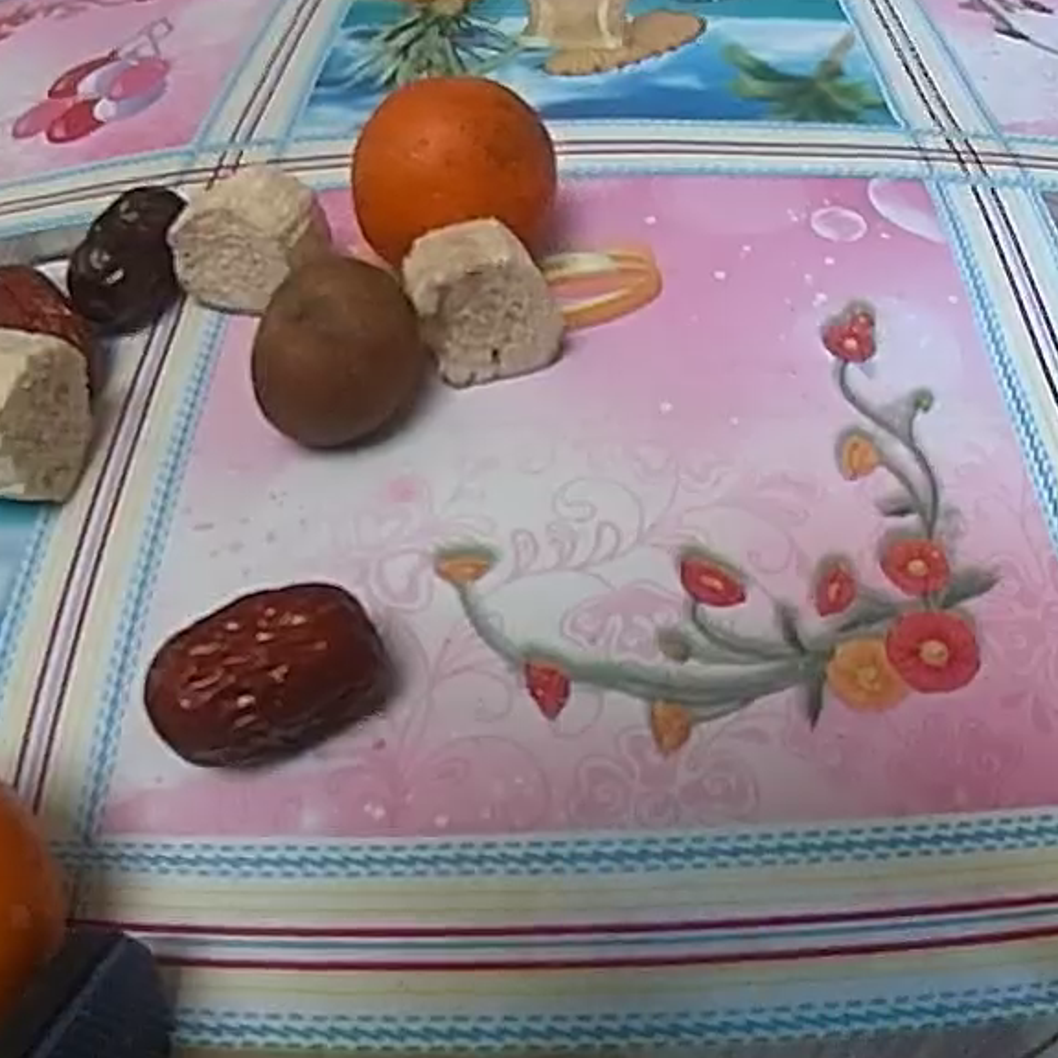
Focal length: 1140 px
Q1. Judging by the image, how wide do you think the pale puffed block at (471, 280) is? Report lengths in cm. Digits only.
A1. 1.9

Q2. How far is the brown round fruit at (339, 356) away from the pale puffed block at (471, 280)? Report lengths in cm. Digits only.
A2. 2.2

